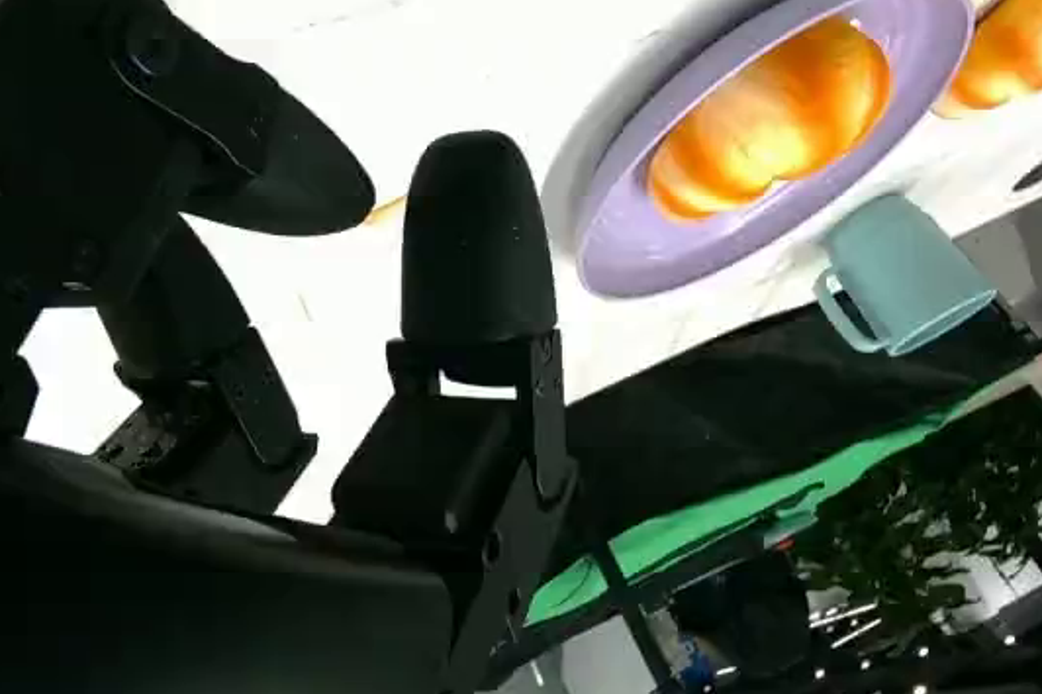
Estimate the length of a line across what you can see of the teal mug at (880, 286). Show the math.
Real size ≈ 9.4 cm
Edge pixels: (830, 323), (949, 237)
Size in the image = √((949 - 830)² + (323 - 237)²) = 147 px
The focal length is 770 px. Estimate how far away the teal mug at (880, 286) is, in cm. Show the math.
Depth = focal length × real size / size in the image = 770 × 9.4 / 147 = 49.2 cm
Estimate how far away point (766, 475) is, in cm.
99.4
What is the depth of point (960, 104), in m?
0.39
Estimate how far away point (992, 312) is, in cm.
107.9
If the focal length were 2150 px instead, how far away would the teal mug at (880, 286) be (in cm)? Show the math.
Depth = focal length × real size / size in the image = 2150 × 9.4 / 147 = 137.5 cm
